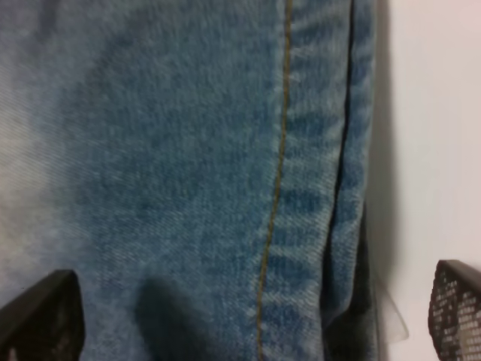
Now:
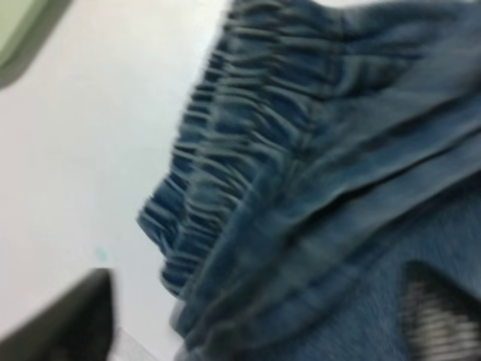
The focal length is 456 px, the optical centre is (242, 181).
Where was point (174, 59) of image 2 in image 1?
out of view
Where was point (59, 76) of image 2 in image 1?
out of view
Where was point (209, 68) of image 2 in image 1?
out of view
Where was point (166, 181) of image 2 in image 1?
out of view
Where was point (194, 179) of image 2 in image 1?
out of view
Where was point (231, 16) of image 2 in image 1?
out of view
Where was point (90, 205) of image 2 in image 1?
out of view
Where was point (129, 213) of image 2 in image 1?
out of view
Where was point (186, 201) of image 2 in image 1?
out of view
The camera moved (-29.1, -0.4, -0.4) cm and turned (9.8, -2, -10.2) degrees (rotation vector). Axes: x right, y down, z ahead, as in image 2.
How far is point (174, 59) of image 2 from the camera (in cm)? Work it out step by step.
Same point in image 1: out of view, so can't triangulate
Depth by eye ~ 24.7 cm
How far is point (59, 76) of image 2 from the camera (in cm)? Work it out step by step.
Same point in image 1: out of view, so can't triangulate
Depth by eye ~ 27.3 cm
